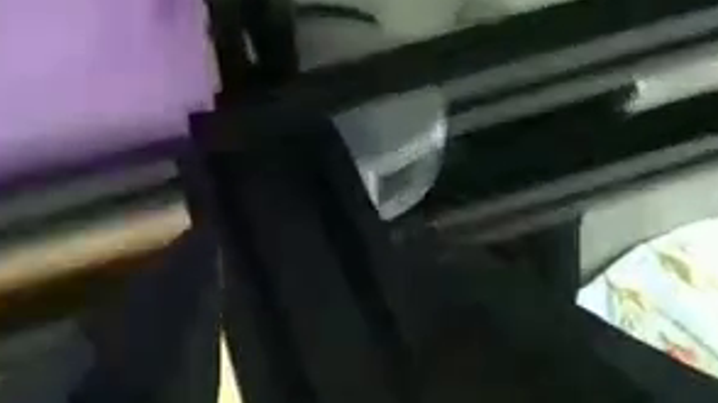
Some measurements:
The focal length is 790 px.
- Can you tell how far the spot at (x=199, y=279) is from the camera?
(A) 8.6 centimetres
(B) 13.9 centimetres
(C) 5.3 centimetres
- A
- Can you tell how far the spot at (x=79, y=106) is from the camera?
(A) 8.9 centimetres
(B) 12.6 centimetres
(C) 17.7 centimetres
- C
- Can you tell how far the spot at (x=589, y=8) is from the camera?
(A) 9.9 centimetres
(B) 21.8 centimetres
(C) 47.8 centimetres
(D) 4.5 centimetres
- B
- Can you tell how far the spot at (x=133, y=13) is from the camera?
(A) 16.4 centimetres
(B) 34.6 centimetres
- A
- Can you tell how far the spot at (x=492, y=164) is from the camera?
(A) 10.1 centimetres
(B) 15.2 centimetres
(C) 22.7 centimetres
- C
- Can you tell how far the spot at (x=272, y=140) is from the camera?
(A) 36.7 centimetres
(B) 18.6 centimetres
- B
